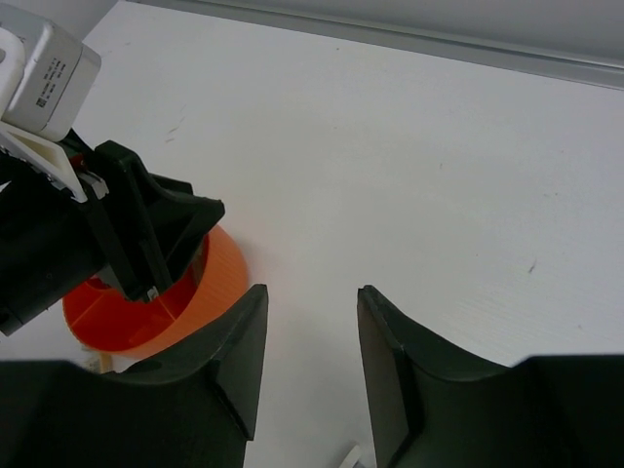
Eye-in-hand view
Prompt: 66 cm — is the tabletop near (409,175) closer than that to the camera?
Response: yes

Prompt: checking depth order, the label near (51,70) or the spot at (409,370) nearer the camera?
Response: spot at (409,370)

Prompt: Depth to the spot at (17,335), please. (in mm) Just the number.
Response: 450

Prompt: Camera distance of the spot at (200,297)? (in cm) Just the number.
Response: 29.9

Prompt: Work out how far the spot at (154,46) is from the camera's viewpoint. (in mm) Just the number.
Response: 635

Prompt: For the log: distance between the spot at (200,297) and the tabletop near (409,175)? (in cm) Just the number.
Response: 24.1

